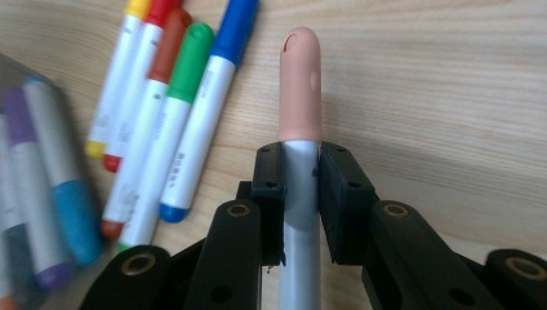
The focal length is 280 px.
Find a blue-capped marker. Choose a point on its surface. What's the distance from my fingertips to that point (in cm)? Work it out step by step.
Where the fingertips would meet: at (295, 171), depth ≈ 11.2 cm
Blue-capped marker: at (232, 36), depth ≈ 14.7 cm
Ahead = object depth − fingertip depth = 14.7 − 11.2 = 3.5 cm
Right of the fingertips ≈ -3.0 cm
Down from the fingertips ≈ -6.9 cm
Total distance = √(ahead² + right² + down²) = √(3.5² + (-3.0)² + (-6.9)²) = 8.3 cm
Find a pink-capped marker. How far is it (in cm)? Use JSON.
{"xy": [301, 136], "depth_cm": 9.7}
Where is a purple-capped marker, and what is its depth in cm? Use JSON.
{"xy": [52, 264], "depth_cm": 14.9}
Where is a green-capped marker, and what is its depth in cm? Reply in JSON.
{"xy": [192, 56], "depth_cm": 15.4}
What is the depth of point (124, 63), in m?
0.169
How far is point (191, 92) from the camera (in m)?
0.153
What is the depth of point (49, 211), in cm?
15.7
